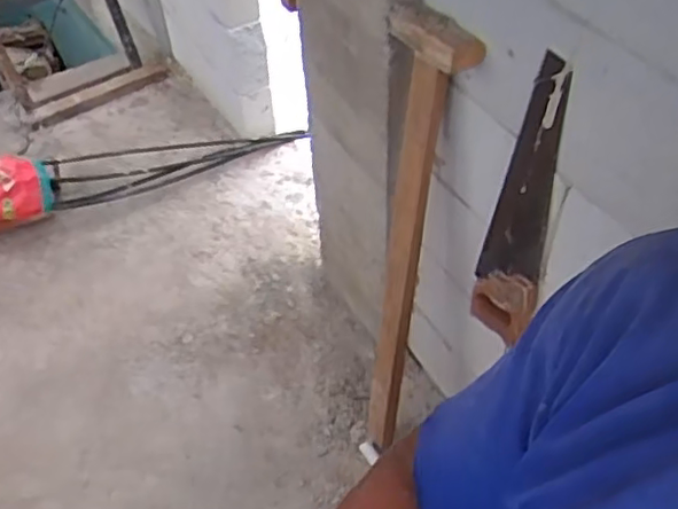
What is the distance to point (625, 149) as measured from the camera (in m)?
0.763

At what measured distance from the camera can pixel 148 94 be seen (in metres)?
2.315

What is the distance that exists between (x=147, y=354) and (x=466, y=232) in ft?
2.966

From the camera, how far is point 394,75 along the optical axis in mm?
1079

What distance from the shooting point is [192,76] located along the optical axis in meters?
2.237

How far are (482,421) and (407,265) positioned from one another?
2.836 ft

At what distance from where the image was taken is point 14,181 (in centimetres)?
182.3

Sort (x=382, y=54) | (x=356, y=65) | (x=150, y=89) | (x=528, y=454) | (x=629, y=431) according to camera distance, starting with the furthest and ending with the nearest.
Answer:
(x=150, y=89) > (x=356, y=65) > (x=382, y=54) > (x=528, y=454) > (x=629, y=431)

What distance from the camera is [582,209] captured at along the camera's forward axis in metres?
0.879

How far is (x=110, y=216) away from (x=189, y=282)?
0.353m

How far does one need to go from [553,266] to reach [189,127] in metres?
1.586

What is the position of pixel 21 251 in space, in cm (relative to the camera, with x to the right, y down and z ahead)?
(-88.7, -0.8, 200.3)

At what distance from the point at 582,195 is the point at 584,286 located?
1.898ft

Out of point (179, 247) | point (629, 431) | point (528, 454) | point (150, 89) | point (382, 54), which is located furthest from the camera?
point (150, 89)

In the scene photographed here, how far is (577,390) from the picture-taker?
293mm

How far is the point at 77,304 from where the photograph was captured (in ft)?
5.922

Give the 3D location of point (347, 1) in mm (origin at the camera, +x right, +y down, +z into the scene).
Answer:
(12, -374, 1057)

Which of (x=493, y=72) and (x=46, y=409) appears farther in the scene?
(x=46, y=409)

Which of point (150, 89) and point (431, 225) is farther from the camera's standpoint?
point (150, 89)

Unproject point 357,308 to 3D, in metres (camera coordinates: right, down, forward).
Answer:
(0.043, 0.127, 1.677)

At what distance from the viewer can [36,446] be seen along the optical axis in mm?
1608

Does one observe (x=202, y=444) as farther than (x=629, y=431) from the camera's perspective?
Yes

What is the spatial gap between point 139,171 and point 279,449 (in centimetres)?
91.2
